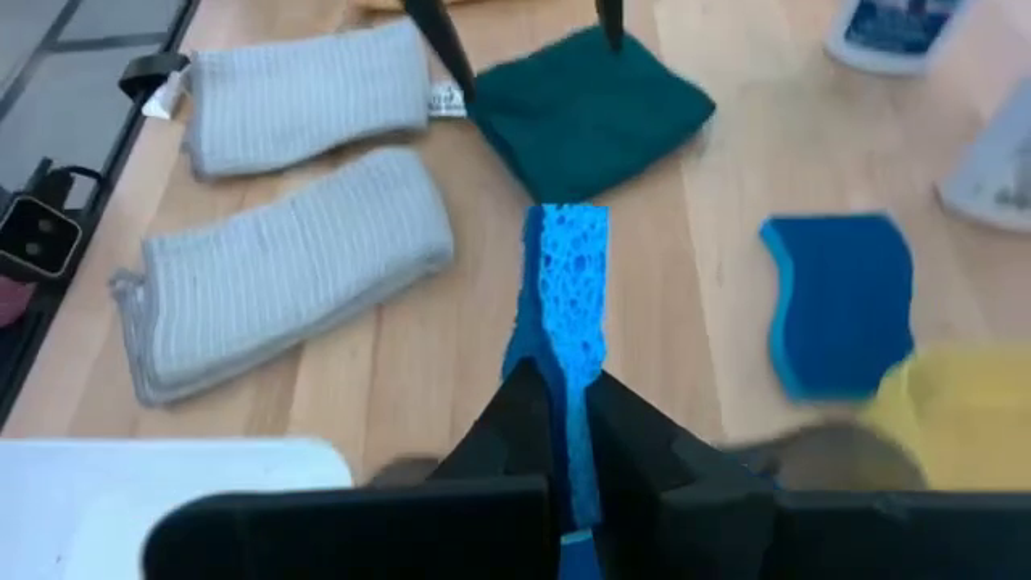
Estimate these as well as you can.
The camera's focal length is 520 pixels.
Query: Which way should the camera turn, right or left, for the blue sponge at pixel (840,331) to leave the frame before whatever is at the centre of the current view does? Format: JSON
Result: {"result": "left"}
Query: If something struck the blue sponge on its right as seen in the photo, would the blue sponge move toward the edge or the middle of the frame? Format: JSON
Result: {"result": "the middle"}
